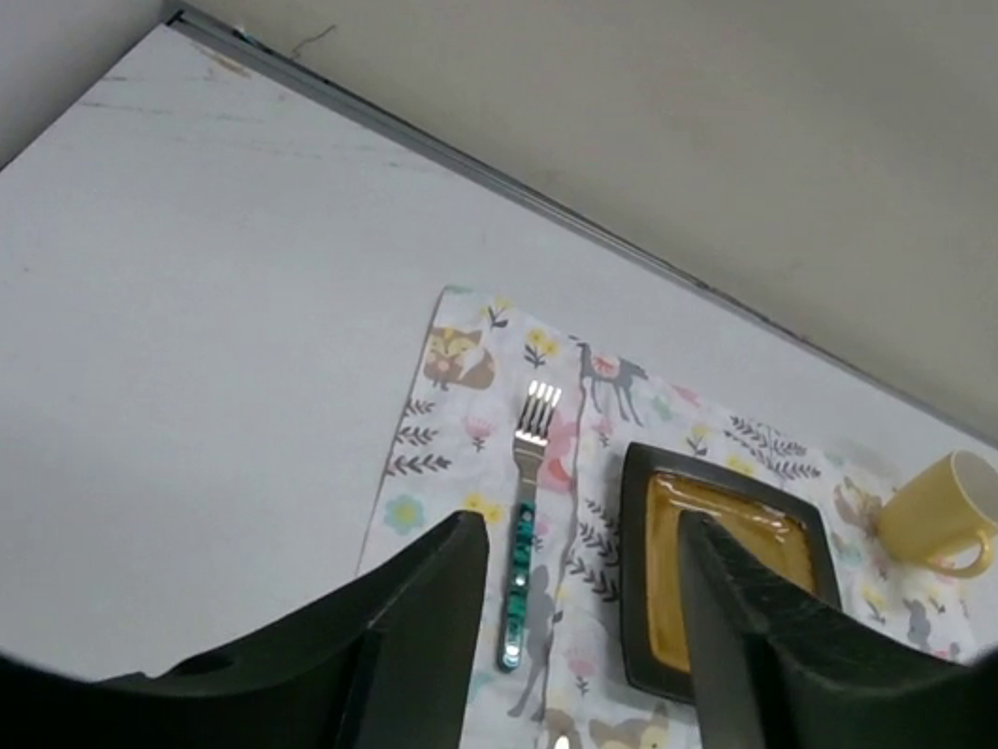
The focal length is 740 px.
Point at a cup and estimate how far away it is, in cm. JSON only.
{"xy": [959, 503], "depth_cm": 61.9}
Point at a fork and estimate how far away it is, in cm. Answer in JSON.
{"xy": [531, 433], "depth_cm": 54.2}
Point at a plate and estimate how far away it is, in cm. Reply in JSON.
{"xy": [778, 527], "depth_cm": 60.9}
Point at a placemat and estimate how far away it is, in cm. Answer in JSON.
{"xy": [635, 742], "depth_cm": 45.1}
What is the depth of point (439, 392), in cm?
52.1
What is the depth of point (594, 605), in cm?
48.9
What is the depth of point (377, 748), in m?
0.082
